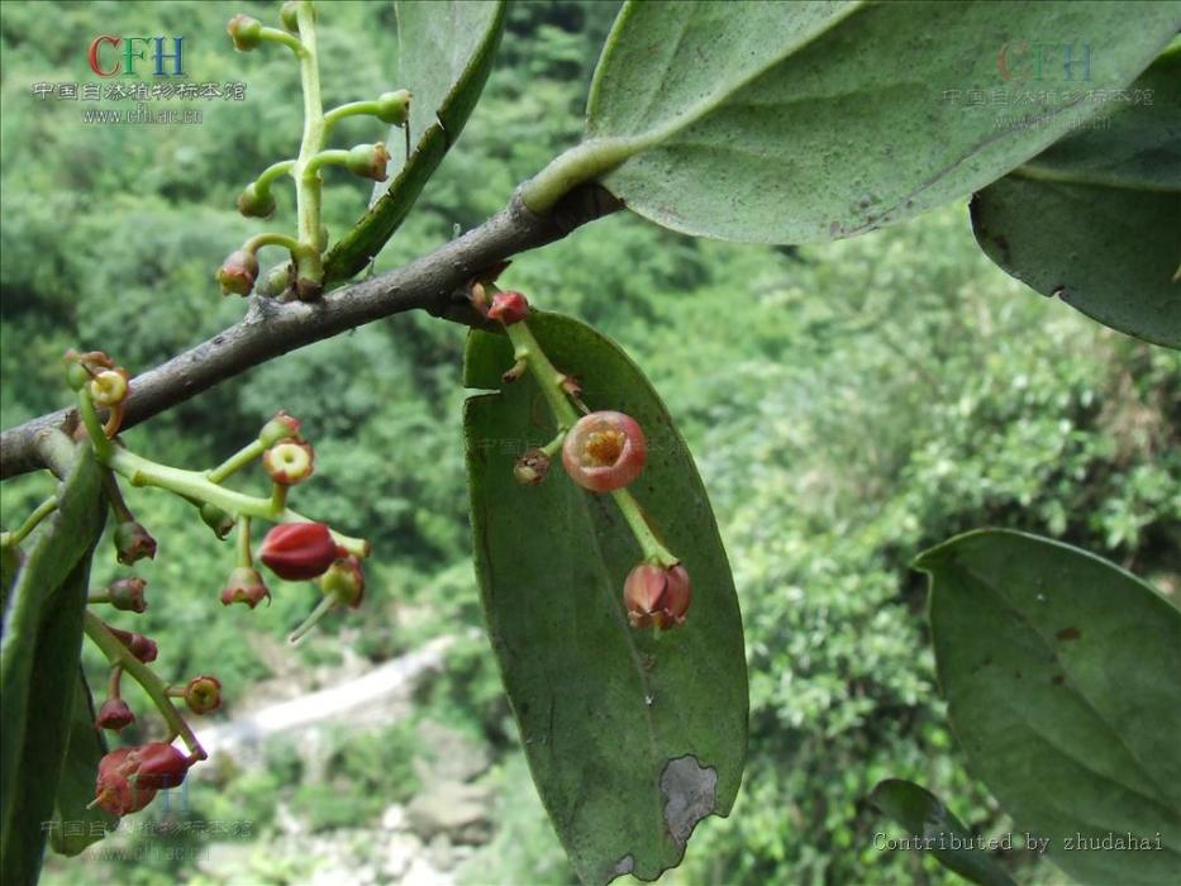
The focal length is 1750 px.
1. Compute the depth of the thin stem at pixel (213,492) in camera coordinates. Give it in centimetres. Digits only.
13.9
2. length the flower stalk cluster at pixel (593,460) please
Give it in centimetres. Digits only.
3.4
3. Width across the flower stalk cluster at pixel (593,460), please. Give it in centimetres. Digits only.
1.1
